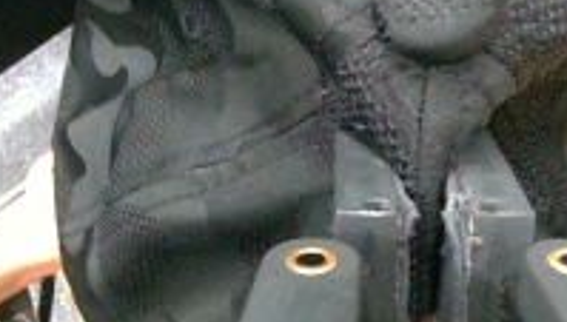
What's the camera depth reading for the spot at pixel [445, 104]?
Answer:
~9.2 cm.
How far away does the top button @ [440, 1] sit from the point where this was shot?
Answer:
~9.1 cm.
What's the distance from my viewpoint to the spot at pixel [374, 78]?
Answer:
~9.3 cm.
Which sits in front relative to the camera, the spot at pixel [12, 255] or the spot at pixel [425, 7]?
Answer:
The spot at pixel [425, 7].
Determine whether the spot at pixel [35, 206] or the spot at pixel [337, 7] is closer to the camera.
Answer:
The spot at pixel [337, 7].
